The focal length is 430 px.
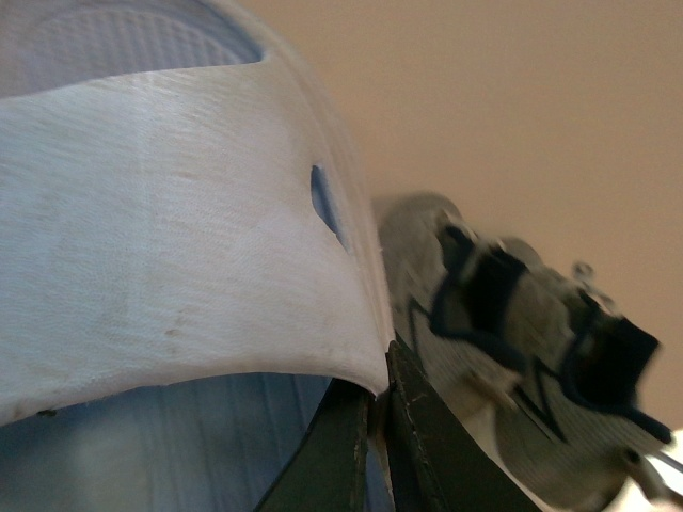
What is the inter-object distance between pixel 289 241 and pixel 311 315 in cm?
1.3

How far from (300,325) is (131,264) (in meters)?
0.027

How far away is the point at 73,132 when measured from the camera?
2.81 inches

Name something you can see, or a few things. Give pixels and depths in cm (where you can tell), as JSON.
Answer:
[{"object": "sneaker", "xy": [526, 350]}, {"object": "pale blue slide", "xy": [161, 224], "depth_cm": 6.5}]

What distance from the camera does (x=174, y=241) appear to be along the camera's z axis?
2.54 inches

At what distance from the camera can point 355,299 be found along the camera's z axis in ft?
0.267

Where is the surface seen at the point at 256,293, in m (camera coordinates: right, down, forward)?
(-0.013, 0.005, 0.066)

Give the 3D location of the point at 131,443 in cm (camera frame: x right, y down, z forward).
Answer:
(-6.4, 5.6, 12.9)

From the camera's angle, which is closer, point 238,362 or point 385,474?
point 238,362

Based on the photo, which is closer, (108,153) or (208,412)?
(108,153)

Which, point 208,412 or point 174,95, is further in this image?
point 208,412

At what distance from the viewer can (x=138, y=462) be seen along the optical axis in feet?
0.418

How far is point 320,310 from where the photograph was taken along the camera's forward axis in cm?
7.4

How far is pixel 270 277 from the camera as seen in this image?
0.069 metres

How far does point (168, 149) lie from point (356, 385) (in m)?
0.052

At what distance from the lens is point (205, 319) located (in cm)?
6.1

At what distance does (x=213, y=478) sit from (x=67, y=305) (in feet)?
0.273

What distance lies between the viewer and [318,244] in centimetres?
7.9
